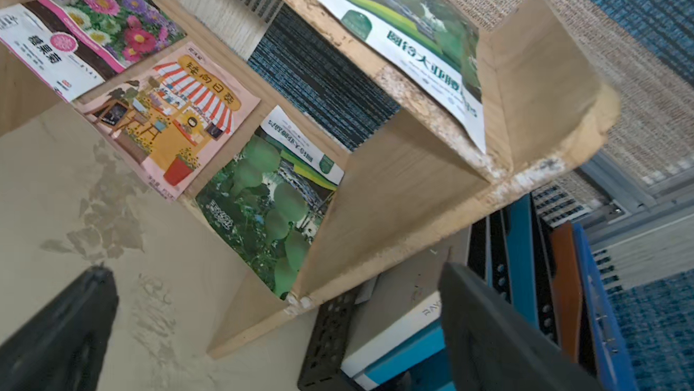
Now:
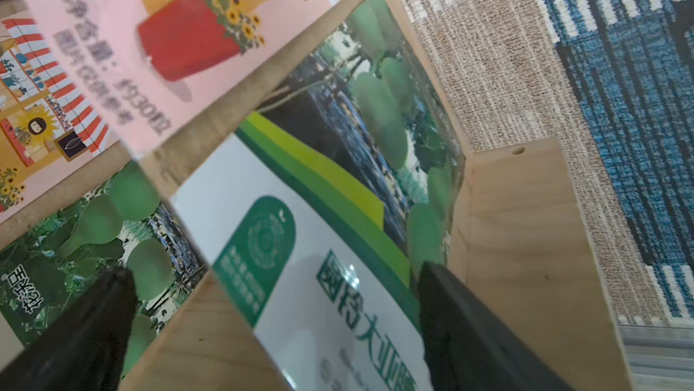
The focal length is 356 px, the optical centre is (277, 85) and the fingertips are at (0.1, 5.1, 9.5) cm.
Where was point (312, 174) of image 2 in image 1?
[372, 7]
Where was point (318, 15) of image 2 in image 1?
out of view
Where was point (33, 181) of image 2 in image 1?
[201, 154]
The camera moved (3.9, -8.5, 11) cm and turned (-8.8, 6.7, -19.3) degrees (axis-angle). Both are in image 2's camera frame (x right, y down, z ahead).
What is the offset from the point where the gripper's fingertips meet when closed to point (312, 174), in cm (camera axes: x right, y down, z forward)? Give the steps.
Same point in image 1: (372, 7)
Lens distortion: small
With the camera's turn undone = (372, 7) rotated by (8.8, -6.7, 19.3) degrees = (362, -19)
Disparity in y = -19 - 174 = -193 px
Pixels from centre = -19 - 85 = -104 px
Depth = (focal length * move down - pixels from centre * move ahead) / disparity = (356 * (-8.5) - (-104) * 11) / (-193) = (-3026 - (-1144)) / (-193) = -1882 / (-193) = 9.8 cm
Right of the camera ≈ 1.0 cm
Down from the camera ≈ 2.3 cm
From the fingertips = (right, down, depth) - fingertips = (1.0, 2.3, 9.8) - (0.1, 5.1, 9.5) = (0.9, -2.8, 0.3) cm
Would the fingertips close on that exact spot? no
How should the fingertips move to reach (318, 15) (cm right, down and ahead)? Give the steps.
Same point in image 1: out of view, so can't triangulate
Depth ≈ 13.7 cm
Right of the camera ≈ 1.6 cm
Down from the camera ≈ -2.5 cm
From the fingertips = (right, down, depth) - fingertips = (1.6, -2.5, 13.7) - (0.1, 5.1, 9.5) = (1.5, -7.6, 4.2) cm
Would the fingertips close on that exact spot? no
